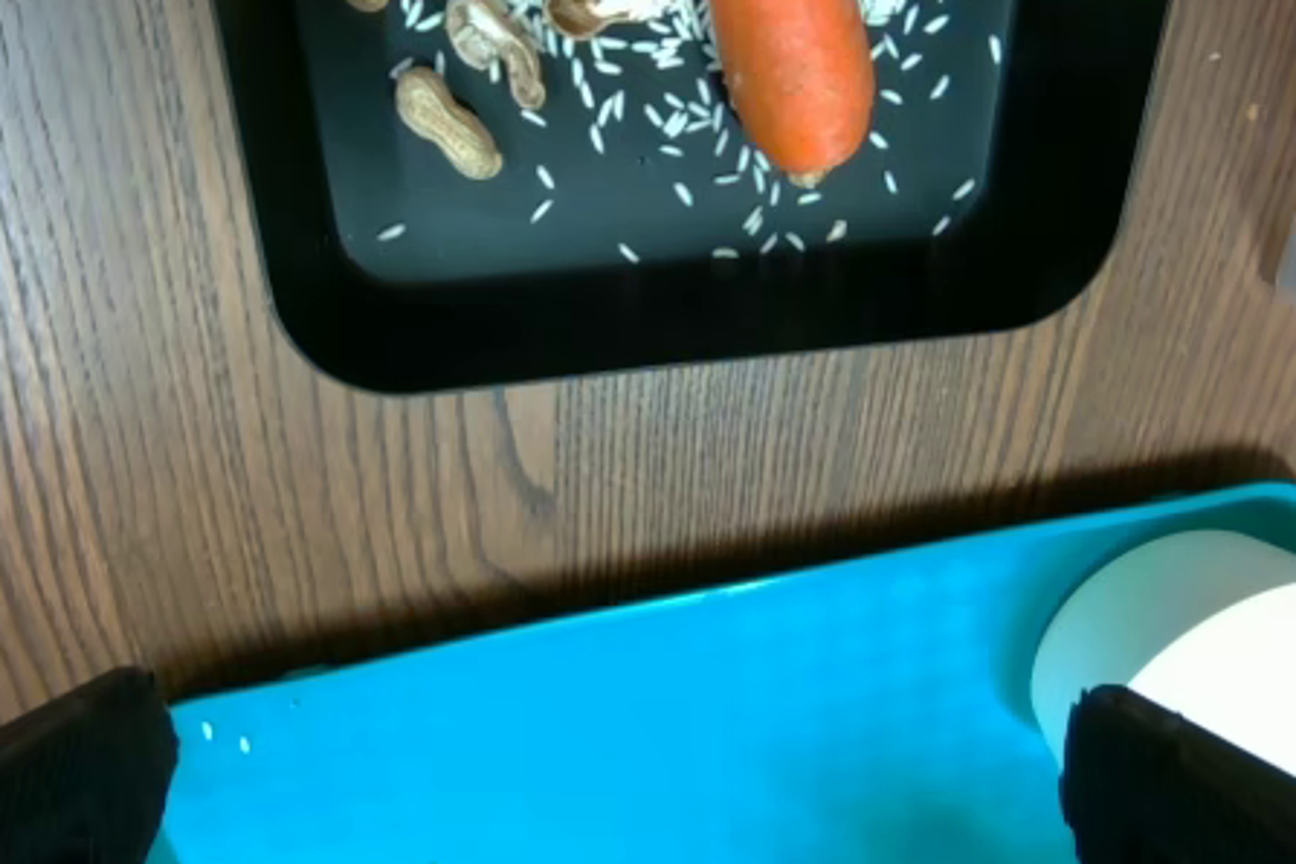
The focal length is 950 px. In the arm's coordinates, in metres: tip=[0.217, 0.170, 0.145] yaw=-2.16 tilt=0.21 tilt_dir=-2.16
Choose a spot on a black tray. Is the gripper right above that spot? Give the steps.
Black tray: pixel (497, 300)
Spot straight below the gripper: (487, 258)
Gap right in the image: about 0.001 m
Gap up in the image: about -0.009 m
Image right, in the arm's axes = (cos(yaw), sin(yaw)) = (cos(-2.16), sin(-2.16)) = (-0.556, -0.831)
Image up, in the arm's axes = (-sin(yaw), cos(yaw)) = (0.831, -0.556)
Move = gap right * image right + gap up * image up = 0.001 * (-0.556, -0.831) + (-0.009) * (0.831, -0.556) = (-0.008, 0.004) m
Goal = tip + move = (0.217, 0.170) + (-0.008, 0.004) = (0.209, 0.174) m
Length of the move = sqrt((-0.008)^2 + 0.004^2) = 0.009 m
Lined up (within 0.02 m)? 0.009 < 0.02, so yes
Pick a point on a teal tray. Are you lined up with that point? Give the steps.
Teal tray: pixel (755, 743)
Spot straight below the gripper: (487, 258)
Gap right in the image: about 0.081 m
Gap up in the image: about -0.178 m
Image right, in the arm's axes = (cos(yaw), sin(yaw)) = (cos(-2.16), sin(-2.16)) = (-0.556, -0.831)
Image up, in the arm's axes = (-sin(yaw), cos(yaw)) = (0.831, -0.556)
Move = gap right * image right + gap up * image up = 0.081 * (-0.556, -0.831) + (-0.178) * (0.831, -0.556) = (-0.193, 0.032) m
Goal = tip + move = (0.217, 0.170) + (-0.193, 0.032) = (0.024, 0.202) m
Length of the move = sqrt((-0.193)^2 + 0.032^2) = 0.196 m
Lined up (within 0.02 m)? 0.196 >= 0.02, so no
